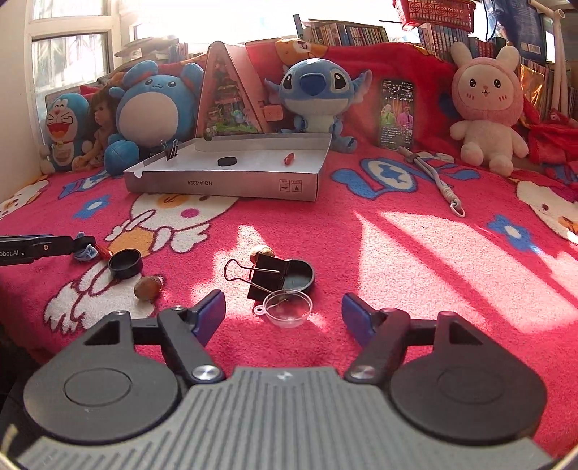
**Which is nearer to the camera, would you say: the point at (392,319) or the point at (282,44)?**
The point at (392,319)

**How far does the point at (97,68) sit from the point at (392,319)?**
About 46.0 in

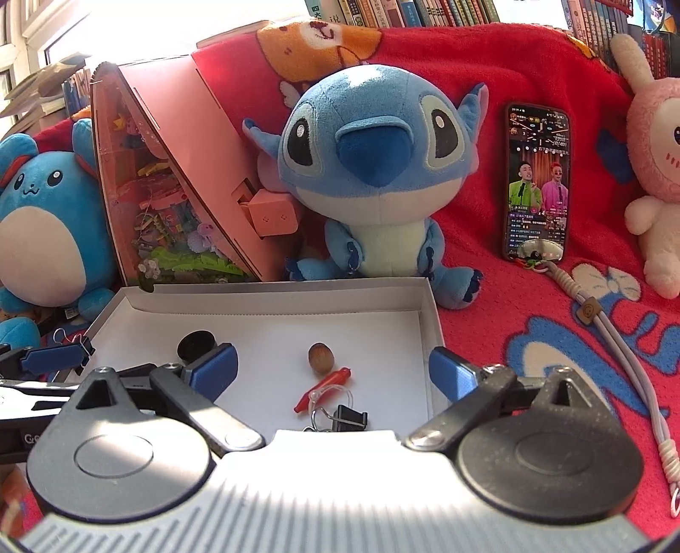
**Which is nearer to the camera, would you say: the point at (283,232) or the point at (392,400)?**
The point at (392,400)

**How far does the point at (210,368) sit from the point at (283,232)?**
About 6.8 in

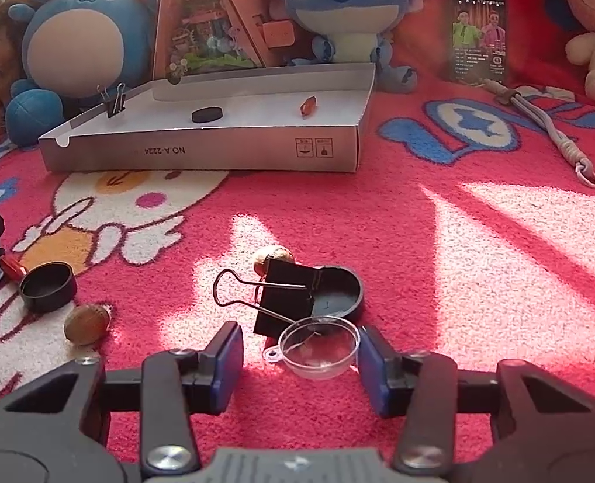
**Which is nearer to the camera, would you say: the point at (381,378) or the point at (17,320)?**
The point at (381,378)

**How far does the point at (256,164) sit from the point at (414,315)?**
About 7.0 in

